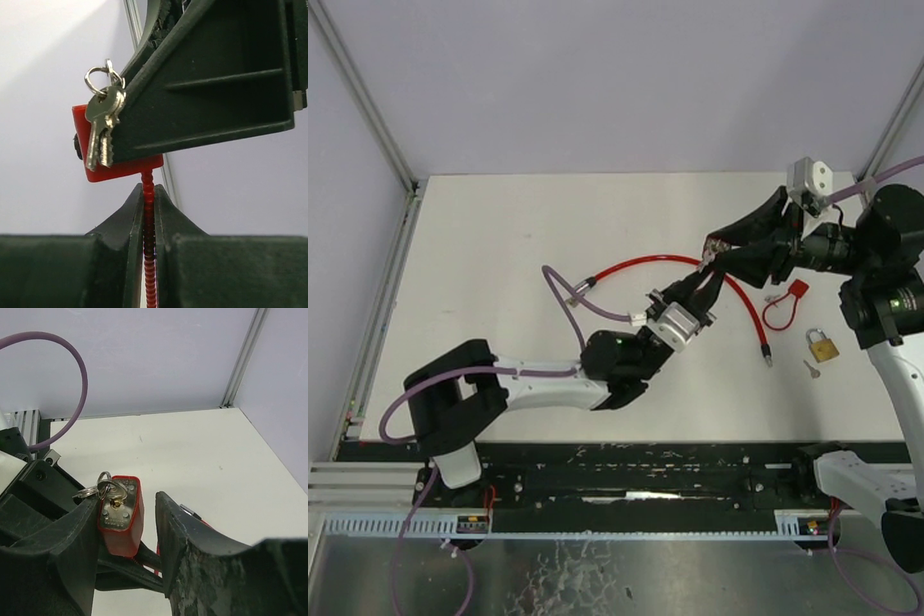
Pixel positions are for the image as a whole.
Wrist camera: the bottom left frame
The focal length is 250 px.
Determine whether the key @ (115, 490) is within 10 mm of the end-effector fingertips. Nope
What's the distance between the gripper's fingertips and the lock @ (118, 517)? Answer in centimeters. 3 cm
